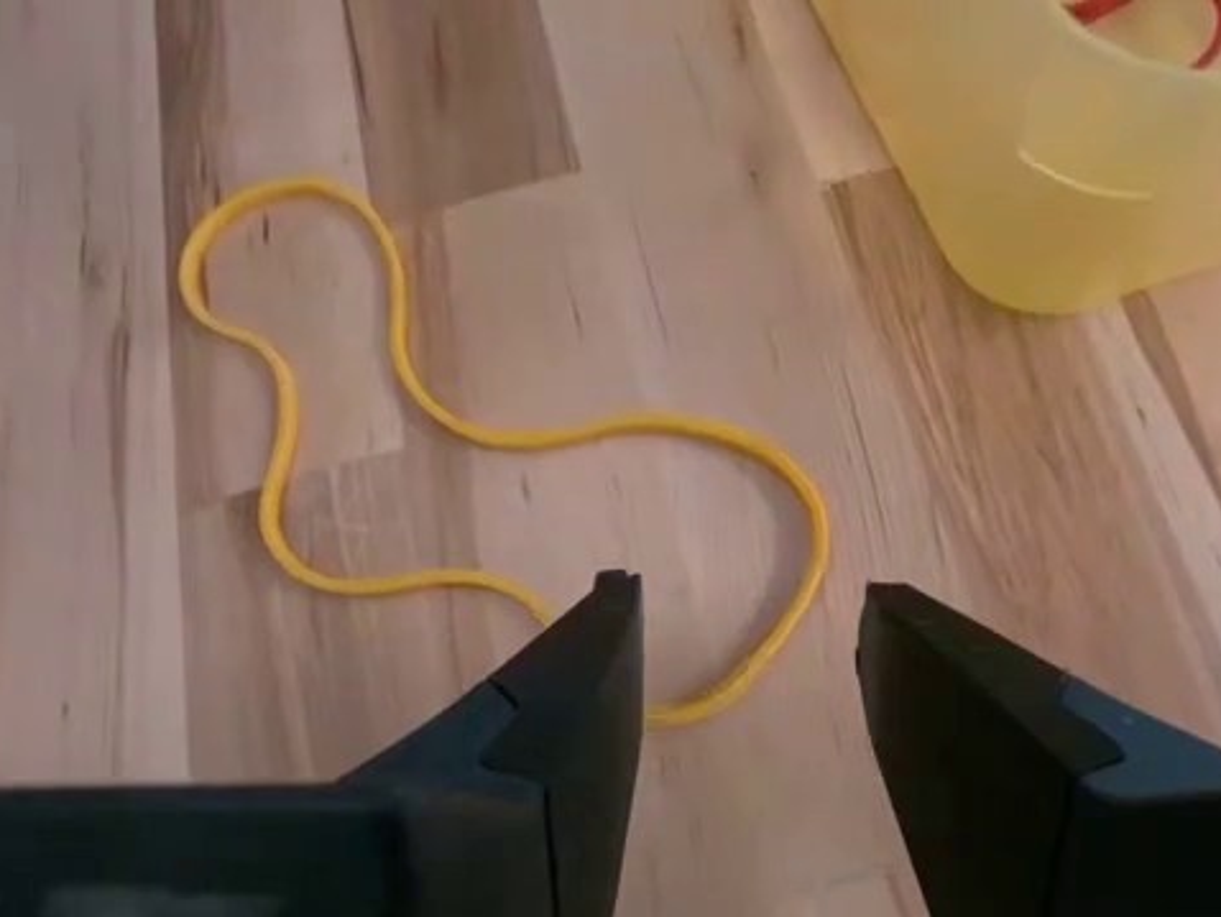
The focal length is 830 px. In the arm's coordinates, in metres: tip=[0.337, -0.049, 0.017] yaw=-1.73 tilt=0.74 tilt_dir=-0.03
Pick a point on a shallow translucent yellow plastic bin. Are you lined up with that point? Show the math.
Shallow translucent yellow plastic bin: pixel (1107, 167)
Spot straight below the gripper: (769, 641)
Gap right in the image ≈ 0.044 m
Gap up in the image ≈ 0.048 m
Image right, in the arm's axes = (cos(yaw), sin(yaw)) = (cos(-1.73), sin(-1.73)) = (-0.159, -0.987)
Image up, in the arm's axes = (-sin(yaw), cos(yaw)) = (0.987, -0.159)
Move = gap right · image right + gap up · image up = 0.044 · (-0.159, -0.987) + 0.048 · (0.987, -0.159) = (0.040, -0.051) m
New position = tip + move = (0.337, -0.049) + (0.040, -0.051) = (0.377, -0.100) m
Length of the move = √(0.040² + (-0.051)²) = 0.065 m
Lined up (within 0.02 m)? 0.065 ≥ 0.02, so no
